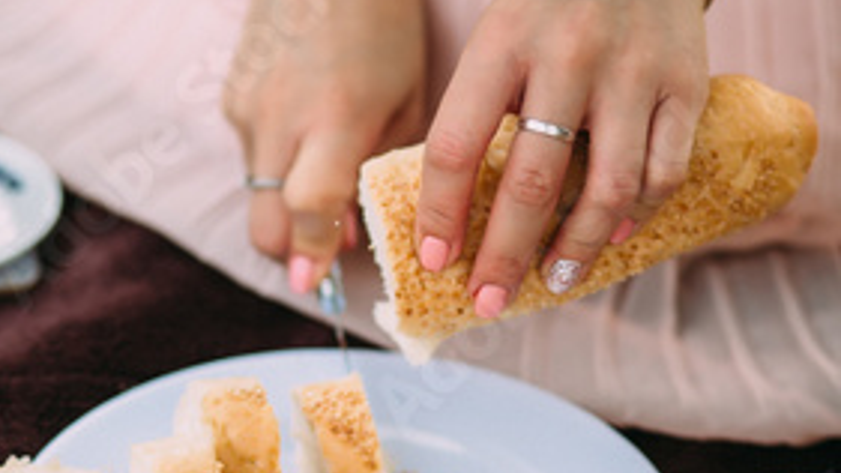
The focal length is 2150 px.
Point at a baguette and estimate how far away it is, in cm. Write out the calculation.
Position in the image: (689, 220)
Edge pixels: (384, 273), (815, 142)
Apparent size = sqrt((815 - 384)**2 + (273 - 142)**2) = 450 px
Physical size ~ 17.4 cm
Distance from the camera = focal length * physical size / apparent size = 2150 * 17.4 / 450 = 83.1 cm
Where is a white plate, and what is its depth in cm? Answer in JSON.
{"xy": [429, 453], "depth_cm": 84.8}
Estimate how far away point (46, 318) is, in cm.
94.0
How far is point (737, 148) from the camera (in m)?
0.827
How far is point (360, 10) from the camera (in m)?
0.952
